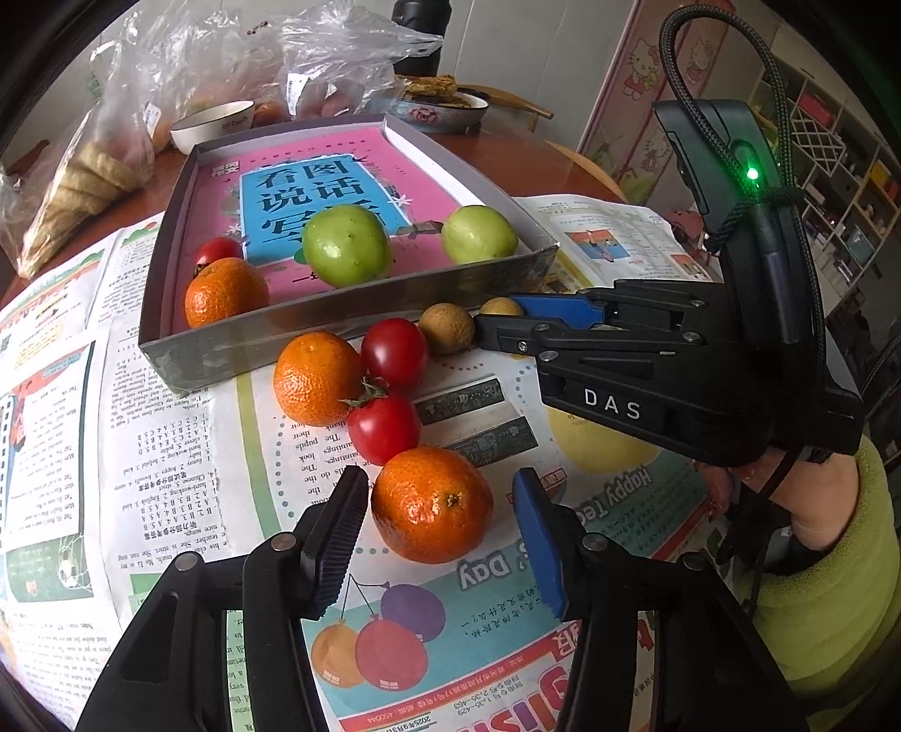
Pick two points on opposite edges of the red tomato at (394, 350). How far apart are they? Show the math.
Physical size ≈ 3.0 cm
Edges: (367, 331), (424, 371)
Apparent size = √((424 − 367)² + (371 − 331)²) = 70 px
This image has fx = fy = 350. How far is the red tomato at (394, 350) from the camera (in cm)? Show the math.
Depth = focal length × physical size / apparent size = 350 × 3.0 / 70 = 15.0 cm
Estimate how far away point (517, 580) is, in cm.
12.2
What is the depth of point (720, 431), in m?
0.071
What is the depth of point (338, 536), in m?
0.082
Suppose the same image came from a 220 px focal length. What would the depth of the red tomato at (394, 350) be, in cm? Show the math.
Depth = focal length × physical size / apparent size = 220 × 3.0 / 70 = 9.4 cm
